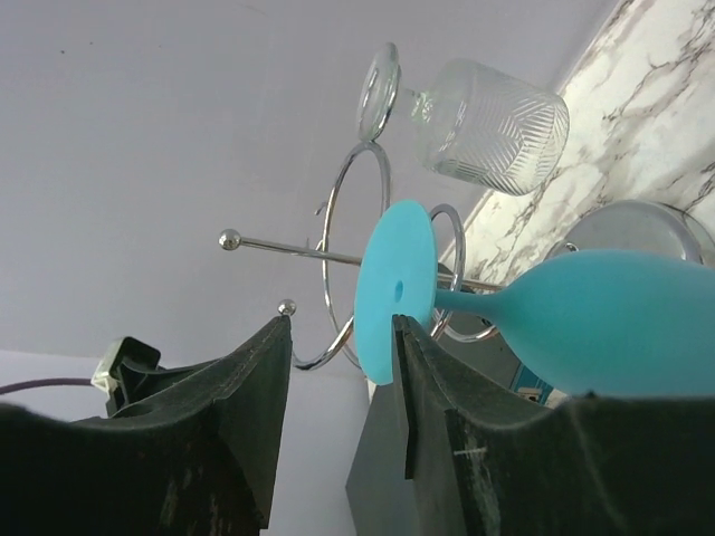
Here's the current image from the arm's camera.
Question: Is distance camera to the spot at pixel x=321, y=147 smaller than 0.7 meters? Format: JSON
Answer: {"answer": true}

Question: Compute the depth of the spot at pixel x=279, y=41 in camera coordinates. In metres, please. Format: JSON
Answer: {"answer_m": 0.430}

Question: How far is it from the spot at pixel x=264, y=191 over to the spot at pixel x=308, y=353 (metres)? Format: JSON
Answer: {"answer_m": 0.399}

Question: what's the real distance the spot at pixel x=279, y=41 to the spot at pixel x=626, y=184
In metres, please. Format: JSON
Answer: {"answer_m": 0.347}

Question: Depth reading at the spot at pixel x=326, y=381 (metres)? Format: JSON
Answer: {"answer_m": 0.925}

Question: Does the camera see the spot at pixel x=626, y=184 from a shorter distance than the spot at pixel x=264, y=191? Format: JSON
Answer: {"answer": true}

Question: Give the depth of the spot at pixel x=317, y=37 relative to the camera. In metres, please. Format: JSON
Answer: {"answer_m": 0.430}

